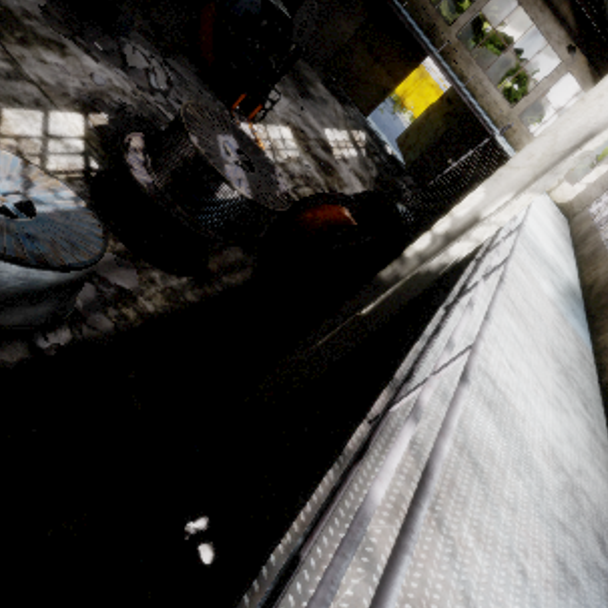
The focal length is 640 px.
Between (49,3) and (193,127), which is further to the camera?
(49,3)

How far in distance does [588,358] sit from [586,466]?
414 cm

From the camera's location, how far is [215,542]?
717cm

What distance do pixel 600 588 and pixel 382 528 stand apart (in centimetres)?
221

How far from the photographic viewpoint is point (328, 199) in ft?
40.2

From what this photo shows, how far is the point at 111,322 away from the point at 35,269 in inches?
83.7

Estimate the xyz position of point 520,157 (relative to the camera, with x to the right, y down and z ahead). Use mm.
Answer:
(2176, -1440, 6345)

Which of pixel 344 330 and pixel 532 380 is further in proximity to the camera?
pixel 344 330

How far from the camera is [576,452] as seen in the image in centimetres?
534

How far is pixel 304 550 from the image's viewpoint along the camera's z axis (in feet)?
6.28

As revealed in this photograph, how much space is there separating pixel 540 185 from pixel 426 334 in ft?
9.36

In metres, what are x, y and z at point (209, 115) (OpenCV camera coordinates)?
(-1.36, -2.85, 10.80)

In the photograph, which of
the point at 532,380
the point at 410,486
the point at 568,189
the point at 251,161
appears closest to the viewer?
the point at 410,486

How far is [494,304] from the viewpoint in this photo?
343cm

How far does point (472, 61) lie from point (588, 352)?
2077 centimetres

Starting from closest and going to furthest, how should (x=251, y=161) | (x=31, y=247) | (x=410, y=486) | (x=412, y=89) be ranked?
(x=410, y=486)
(x=31, y=247)
(x=251, y=161)
(x=412, y=89)

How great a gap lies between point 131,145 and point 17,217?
3465 mm

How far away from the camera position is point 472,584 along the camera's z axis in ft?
8.88

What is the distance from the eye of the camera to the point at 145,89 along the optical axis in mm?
14307

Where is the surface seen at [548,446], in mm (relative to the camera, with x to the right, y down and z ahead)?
(1977, 1145, 4843)

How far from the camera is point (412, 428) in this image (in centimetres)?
234

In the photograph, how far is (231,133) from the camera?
36.0 ft

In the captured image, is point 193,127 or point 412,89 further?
point 412,89
